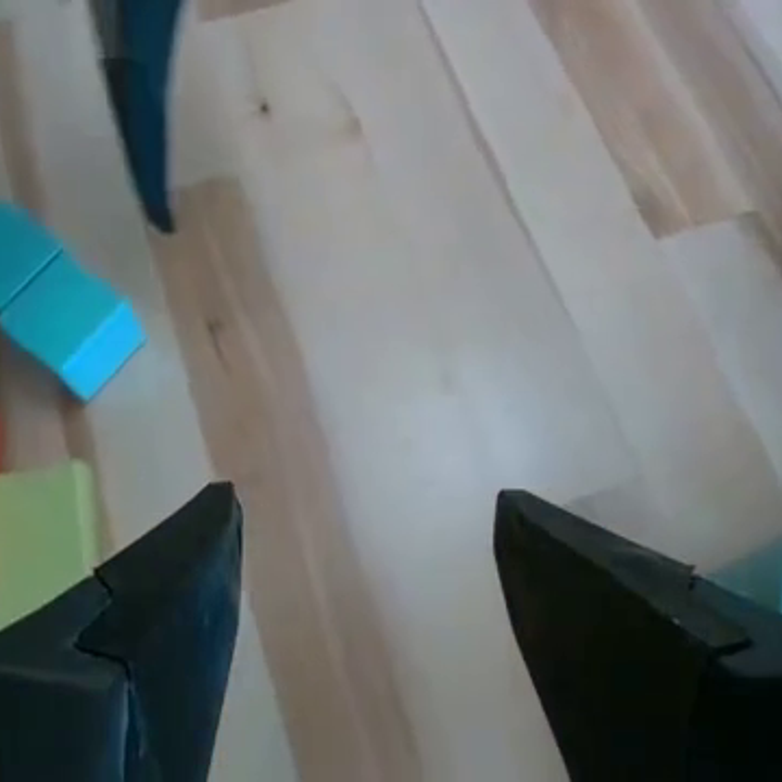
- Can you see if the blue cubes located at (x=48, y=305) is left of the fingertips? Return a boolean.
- True
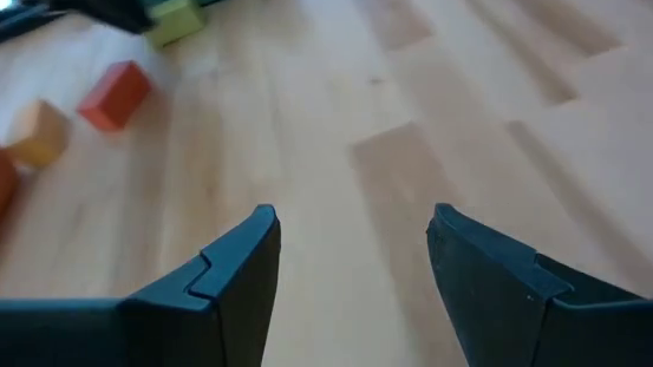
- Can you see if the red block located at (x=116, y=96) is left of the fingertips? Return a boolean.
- True
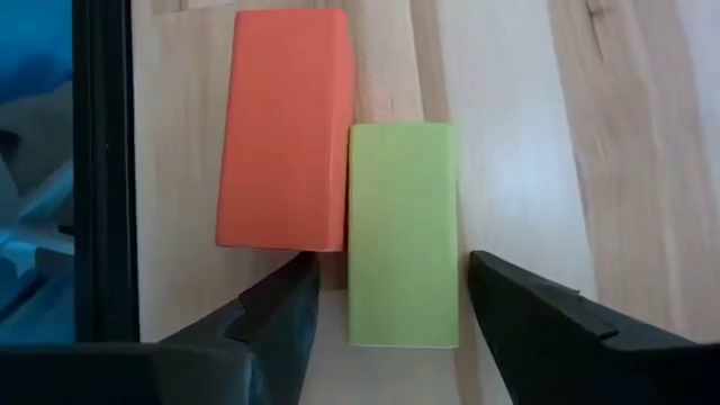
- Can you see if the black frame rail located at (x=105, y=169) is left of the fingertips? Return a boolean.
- True
